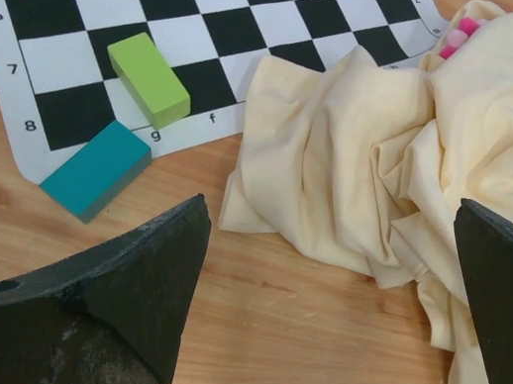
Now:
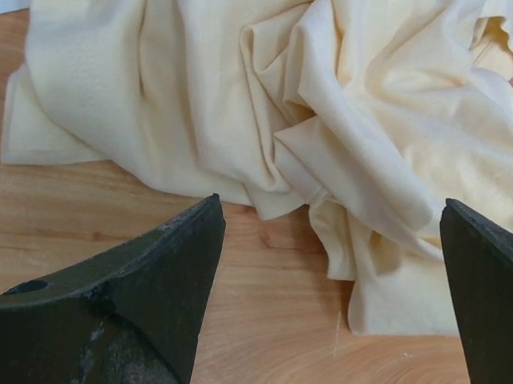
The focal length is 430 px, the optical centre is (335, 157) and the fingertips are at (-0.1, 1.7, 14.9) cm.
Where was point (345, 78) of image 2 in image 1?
[446, 183]
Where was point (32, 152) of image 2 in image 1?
[235, 224]
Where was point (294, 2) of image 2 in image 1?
[411, 126]
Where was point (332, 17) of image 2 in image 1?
[437, 138]
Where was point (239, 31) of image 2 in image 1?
[369, 148]
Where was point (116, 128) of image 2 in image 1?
[285, 212]
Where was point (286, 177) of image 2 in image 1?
[397, 255]
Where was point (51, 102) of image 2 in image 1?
[249, 193]
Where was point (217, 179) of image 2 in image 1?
[348, 252]
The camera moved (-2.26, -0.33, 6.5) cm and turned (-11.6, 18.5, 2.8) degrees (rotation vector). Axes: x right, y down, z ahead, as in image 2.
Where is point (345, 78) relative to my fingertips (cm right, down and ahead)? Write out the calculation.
In image 1: (446, 183)
Lens distortion: small
Without the rotation = (446, 183) rotated by (11.6, -18.5, -2.8) degrees = (304, 93)
Disparity in x = 304 - 345 = -41 px
Pixels from centre = 304 - 335 = -31 px
Depth = (focal length × move right - pixels from centre × move ahead) / disparity = (430 × (-2.26) - (-31) × 6.5) / (-41) = (-971.8 - (-201.5)) / (-41) = -770.3 / (-41) = 18.8 cm
Right of the camera = (x - centre x) × depth / focal length = (345 - 335) × 18.8 / 430 = 0.4 cm
Down from the camera = (y - centre y) × depth / focal length = (78 - 157) × 18.8 / 430 = -3.5 cm
From the fingertips = (right, down, depth) - fingertips = (0.4, -3.5, 18.8) - (-0.1, 1.7, 14.9) = (0.5, -5.2, 3.9) cm
If I closed now, would that point be between the fingertips? no
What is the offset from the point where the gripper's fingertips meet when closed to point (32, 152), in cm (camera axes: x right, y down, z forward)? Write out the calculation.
In image 1: (235, 224)
Lens distortion: too large to triangulate
Estimated depth ≈ 16.0 cm
Right of the camera ≈ -11.5 cm
Down from the camera ≈ -0.2 cm
From the fingertips = (right, down, depth) - fingertips = (-11.5, -0.2, 16.0) - (-0.1, 1.7, 14.9) = (-11.4, -1.9, 1.1) cm
If I closed now, would that point be between the fingertips? no
